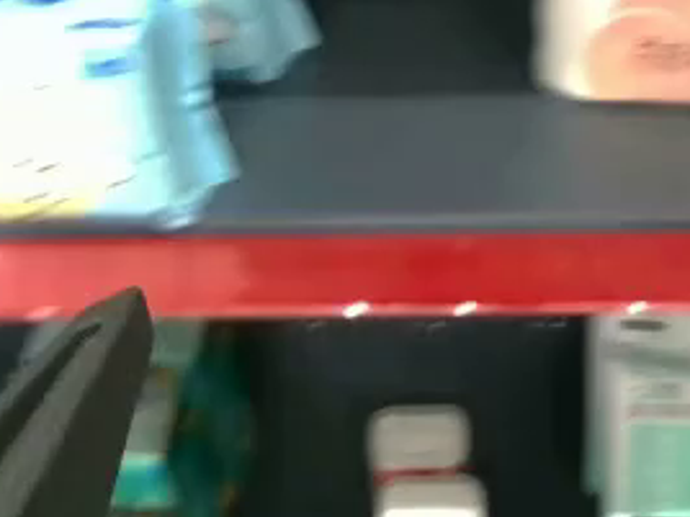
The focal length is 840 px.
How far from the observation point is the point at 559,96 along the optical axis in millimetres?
510

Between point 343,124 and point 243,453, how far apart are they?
0.404 meters

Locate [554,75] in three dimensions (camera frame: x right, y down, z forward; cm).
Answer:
(12.4, -10.7, 50.7)

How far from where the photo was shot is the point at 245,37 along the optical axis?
0.523m

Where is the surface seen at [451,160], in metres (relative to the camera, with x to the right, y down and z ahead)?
(0.057, -0.050, 0.452)

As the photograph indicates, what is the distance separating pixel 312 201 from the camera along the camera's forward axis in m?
0.426

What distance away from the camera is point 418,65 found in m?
0.554

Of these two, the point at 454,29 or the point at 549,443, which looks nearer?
the point at 454,29

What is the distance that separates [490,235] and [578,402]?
0.445 meters

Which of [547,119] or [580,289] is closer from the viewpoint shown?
[580,289]

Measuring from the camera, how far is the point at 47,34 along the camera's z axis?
0.380 metres

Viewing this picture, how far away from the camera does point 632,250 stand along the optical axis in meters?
0.394

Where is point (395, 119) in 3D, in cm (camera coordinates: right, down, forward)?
(2.9, -7.8, 49.6)

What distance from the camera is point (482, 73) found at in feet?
1.777

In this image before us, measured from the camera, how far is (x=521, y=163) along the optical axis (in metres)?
0.445

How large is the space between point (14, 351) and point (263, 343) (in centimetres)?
23.7

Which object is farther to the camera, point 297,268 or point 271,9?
point 271,9

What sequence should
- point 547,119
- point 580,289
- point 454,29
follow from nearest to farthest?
point 580,289, point 547,119, point 454,29

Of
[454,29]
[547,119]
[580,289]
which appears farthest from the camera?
[454,29]

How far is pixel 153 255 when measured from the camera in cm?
43.0

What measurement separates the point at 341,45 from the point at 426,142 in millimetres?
147

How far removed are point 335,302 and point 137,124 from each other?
0.400 ft

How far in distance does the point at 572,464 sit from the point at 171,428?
369 mm
